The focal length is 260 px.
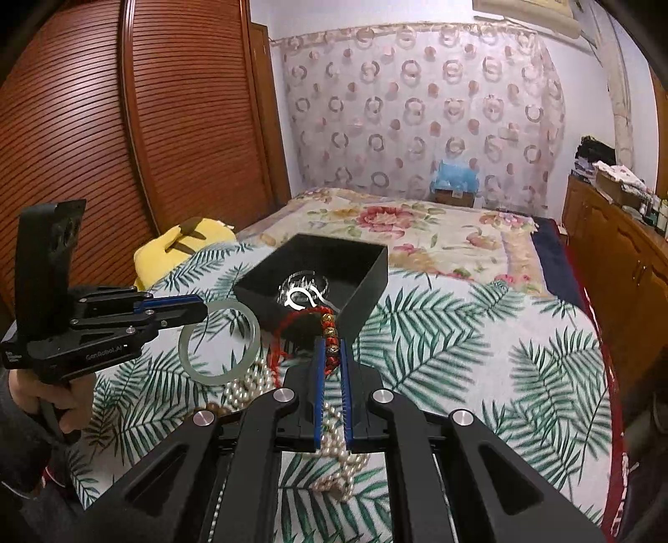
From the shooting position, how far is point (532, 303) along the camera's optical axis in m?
0.247

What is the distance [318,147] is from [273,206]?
1.001 m

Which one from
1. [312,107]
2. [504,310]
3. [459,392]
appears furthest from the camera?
[312,107]

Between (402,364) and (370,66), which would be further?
(370,66)

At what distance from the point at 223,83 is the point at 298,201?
789 mm

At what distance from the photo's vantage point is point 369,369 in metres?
0.097

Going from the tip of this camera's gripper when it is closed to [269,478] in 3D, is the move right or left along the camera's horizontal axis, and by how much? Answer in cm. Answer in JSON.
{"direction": "left", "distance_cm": 1.7}

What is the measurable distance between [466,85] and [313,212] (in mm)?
1537

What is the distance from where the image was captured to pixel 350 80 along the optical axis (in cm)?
159.6

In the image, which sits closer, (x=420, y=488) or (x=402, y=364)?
(x=420, y=488)

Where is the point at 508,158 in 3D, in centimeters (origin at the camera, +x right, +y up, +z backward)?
(132.2, 93.4, -143.9)

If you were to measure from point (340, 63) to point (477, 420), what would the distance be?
2.324 meters

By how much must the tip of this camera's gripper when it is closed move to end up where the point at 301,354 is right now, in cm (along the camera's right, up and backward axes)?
(-3.2, -3.6, -11.9)

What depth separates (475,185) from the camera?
1.620m

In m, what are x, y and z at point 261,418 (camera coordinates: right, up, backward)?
(-0.021, -0.041, -0.067)

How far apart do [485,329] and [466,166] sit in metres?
1.928

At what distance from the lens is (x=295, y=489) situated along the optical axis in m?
0.142

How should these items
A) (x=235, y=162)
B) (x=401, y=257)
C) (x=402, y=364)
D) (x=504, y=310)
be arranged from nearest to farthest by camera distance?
(x=402, y=364) → (x=504, y=310) → (x=401, y=257) → (x=235, y=162)

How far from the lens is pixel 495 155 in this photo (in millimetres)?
1487

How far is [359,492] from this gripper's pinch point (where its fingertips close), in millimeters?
114

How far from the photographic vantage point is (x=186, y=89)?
714mm

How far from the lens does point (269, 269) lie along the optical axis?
30.6 cm

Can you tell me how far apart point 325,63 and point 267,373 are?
2.316 meters

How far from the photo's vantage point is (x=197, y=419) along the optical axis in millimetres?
63

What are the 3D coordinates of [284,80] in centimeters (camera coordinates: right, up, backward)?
(-44.0, 181.7, -176.5)

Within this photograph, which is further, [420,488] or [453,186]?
[453,186]

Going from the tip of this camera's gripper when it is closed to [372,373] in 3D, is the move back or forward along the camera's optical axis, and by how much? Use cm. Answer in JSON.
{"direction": "back", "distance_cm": 3.3}
